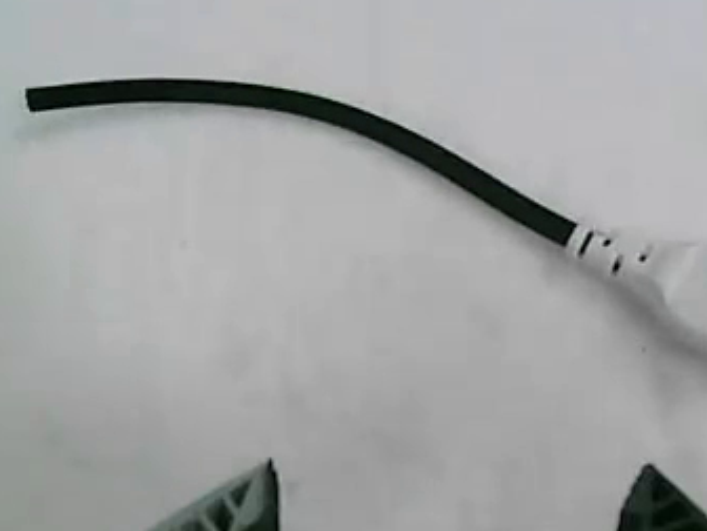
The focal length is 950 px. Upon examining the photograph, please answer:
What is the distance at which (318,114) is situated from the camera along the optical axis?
0.697 ft

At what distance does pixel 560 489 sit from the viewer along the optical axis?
0.178 m

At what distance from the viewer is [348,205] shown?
0.207 meters

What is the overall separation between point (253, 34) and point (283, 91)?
2.1 centimetres

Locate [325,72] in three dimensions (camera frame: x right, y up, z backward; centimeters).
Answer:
(-0.7, 4.4, -22.0)

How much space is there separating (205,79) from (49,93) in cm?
3.6

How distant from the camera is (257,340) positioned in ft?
0.653

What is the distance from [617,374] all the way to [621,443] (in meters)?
0.014

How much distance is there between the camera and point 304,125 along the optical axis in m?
0.216

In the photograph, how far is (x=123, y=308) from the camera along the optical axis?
8.15 inches

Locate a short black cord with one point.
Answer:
(295, 102)

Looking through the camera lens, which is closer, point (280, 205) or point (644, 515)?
point (644, 515)

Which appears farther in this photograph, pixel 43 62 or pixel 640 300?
pixel 43 62

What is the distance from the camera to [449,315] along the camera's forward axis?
19.4 cm

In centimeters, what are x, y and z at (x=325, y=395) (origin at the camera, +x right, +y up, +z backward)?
(-0.6, -2.6, -19.2)

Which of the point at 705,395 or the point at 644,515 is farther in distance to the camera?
the point at 705,395

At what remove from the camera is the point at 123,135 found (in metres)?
0.223
